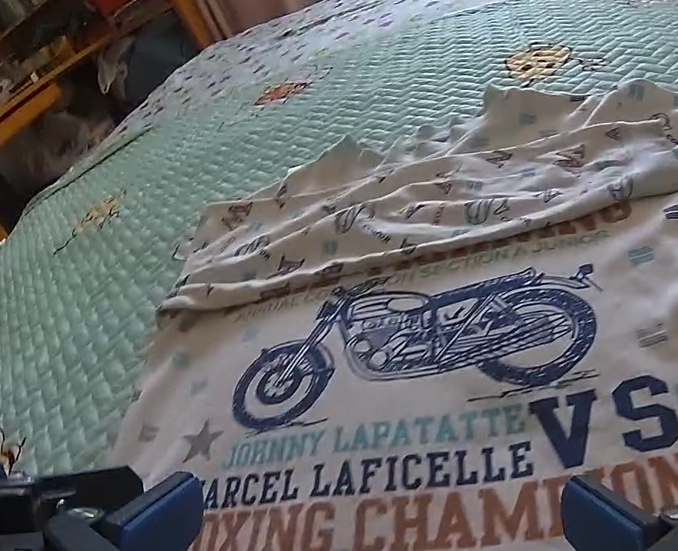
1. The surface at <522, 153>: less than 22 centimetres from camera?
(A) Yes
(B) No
(B) No
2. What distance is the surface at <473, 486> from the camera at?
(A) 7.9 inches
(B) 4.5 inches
(A) 7.9 inches
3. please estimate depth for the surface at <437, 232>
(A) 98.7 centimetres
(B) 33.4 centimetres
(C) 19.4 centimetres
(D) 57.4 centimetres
(B) 33.4 centimetres
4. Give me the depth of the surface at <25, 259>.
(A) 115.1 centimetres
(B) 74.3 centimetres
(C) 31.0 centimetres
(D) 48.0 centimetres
(B) 74.3 centimetres
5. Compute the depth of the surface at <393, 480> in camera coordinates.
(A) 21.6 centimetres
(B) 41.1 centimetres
(A) 21.6 centimetres
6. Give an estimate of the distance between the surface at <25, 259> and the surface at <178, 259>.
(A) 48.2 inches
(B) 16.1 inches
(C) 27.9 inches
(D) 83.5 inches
(B) 16.1 inches
